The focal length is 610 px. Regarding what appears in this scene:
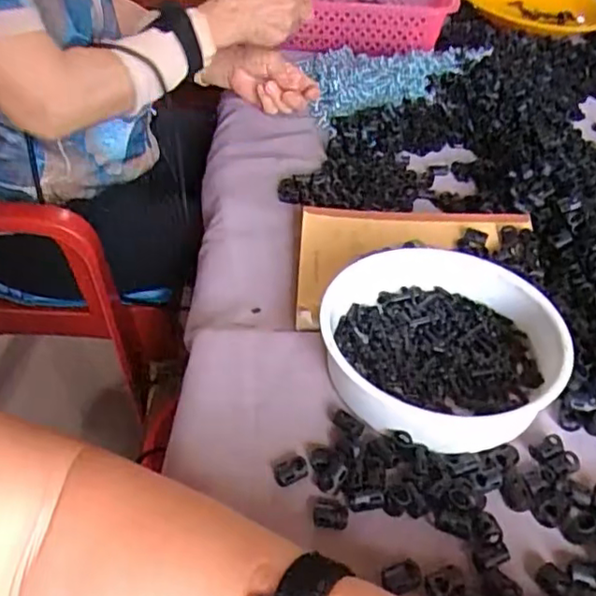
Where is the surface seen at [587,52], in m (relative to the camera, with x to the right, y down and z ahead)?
(0.403, -0.342, 0.847)

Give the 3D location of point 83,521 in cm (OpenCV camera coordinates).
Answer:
(-10.0, 10.4, 28.5)

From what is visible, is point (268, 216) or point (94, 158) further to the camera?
point (94, 158)

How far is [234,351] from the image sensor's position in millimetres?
446

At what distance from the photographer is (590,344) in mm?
431

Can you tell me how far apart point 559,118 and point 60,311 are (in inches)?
25.57

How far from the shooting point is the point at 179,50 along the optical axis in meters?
0.61

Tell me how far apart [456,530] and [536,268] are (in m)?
0.26

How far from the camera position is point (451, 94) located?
700mm

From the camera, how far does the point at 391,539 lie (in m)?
0.35

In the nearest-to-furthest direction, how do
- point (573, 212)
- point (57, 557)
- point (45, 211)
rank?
point (57, 557) < point (573, 212) < point (45, 211)

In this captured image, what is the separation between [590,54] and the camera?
840 mm

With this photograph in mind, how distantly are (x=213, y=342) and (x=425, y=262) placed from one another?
0.572 ft

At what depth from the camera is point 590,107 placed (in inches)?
30.07

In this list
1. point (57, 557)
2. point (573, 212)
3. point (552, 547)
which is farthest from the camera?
point (573, 212)

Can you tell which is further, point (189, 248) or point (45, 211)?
point (189, 248)

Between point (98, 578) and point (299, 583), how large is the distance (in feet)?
0.30

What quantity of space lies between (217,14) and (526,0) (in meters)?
0.60

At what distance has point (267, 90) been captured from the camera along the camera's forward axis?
70.8 centimetres

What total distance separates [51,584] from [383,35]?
2.479 ft

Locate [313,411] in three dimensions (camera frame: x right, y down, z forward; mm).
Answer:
(11, 77, 415)

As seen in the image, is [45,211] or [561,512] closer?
[561,512]

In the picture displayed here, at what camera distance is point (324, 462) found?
0.38 m
